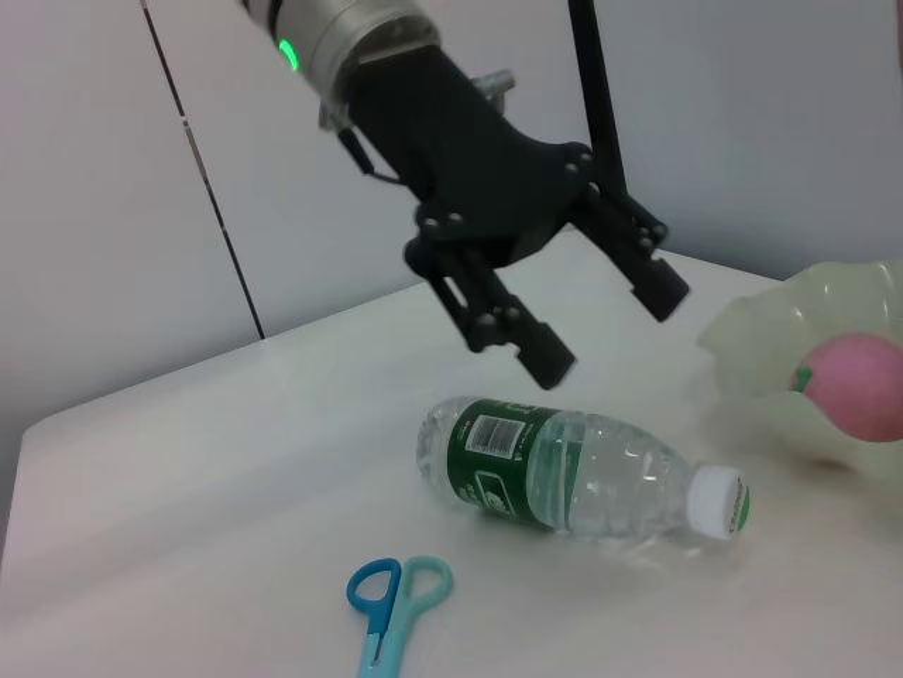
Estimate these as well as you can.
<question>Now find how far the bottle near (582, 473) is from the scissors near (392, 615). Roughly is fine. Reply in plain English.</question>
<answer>Just about 11cm.</answer>
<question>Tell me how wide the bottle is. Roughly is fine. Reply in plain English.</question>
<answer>The bottle: about 6cm.</answer>
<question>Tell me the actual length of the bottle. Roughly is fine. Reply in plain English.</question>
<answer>That's around 18cm.</answer>
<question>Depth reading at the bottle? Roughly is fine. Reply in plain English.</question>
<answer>I'd say 41cm.</answer>
